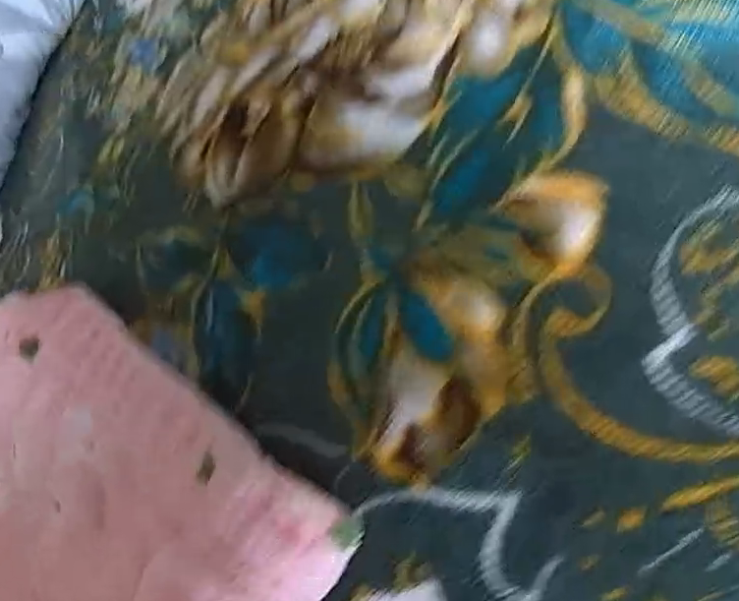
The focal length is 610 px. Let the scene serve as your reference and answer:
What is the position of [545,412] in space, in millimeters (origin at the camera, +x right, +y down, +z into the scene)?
(48, 28, 158)

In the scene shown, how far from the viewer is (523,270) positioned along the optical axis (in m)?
0.17

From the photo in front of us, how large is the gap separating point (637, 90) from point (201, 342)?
19.9 cm

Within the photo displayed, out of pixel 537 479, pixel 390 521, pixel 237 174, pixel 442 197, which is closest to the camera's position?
pixel 537 479

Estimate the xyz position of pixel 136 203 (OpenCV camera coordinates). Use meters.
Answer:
(-0.129, -0.061, 0.327)

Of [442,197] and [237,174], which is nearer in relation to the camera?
[442,197]

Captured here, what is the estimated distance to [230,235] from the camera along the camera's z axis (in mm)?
263

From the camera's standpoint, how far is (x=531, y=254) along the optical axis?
0.17m

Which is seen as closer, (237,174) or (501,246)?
(501,246)

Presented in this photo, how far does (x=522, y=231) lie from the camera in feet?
0.58

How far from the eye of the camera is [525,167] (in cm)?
18.3

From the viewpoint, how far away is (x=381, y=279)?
20.6 centimetres

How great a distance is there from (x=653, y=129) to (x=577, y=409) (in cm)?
8.6

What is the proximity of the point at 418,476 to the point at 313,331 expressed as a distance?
0.223ft

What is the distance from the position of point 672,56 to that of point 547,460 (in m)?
0.13

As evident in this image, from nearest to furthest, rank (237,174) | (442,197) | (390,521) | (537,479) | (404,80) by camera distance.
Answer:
(537,479) < (390,521) < (442,197) < (404,80) < (237,174)

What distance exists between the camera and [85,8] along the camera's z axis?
0.50 m

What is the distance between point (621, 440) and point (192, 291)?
0.645ft

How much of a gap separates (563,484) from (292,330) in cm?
11.6

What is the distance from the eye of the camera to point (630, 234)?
6.17 inches

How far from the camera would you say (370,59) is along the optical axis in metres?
0.24

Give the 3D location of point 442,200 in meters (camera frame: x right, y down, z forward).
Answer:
(0.025, -0.034, 0.199)
